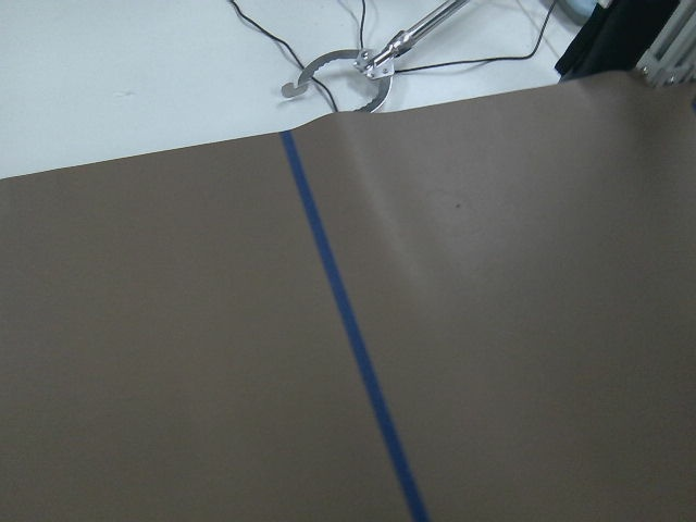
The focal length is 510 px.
In this image, the depth of point (186, 121) is roughly 59.2cm.
The camera sees point (310, 148) at a depth of 44.2cm.
The real-world distance between point (310, 148) and point (134, 335) is approximately 21.0cm.
The direct distance between point (198, 372) and point (275, 184) works out to 16.6cm.
